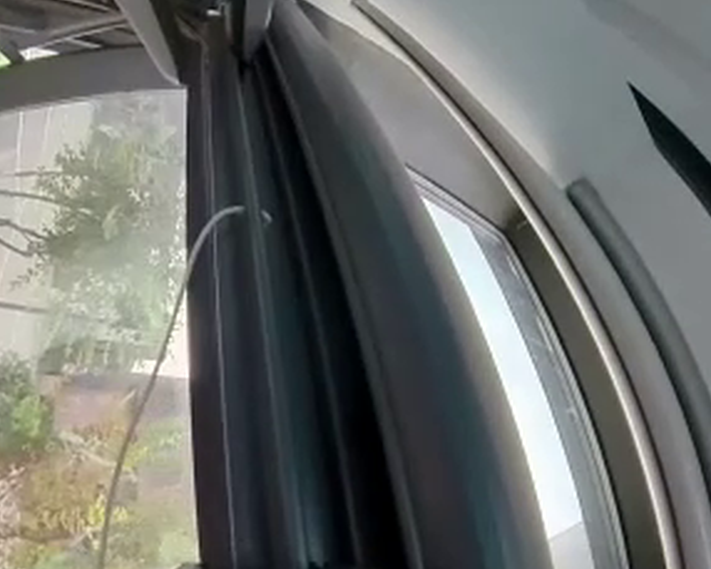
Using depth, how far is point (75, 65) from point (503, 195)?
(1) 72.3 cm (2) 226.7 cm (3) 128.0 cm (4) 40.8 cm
1
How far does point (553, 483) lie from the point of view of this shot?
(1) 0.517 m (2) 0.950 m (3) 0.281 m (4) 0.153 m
1
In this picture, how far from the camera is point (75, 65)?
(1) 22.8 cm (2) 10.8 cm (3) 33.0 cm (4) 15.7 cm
3
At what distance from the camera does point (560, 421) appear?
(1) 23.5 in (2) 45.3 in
1
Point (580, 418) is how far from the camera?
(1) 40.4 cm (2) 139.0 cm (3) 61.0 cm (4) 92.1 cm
3
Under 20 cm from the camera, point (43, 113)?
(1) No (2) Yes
1
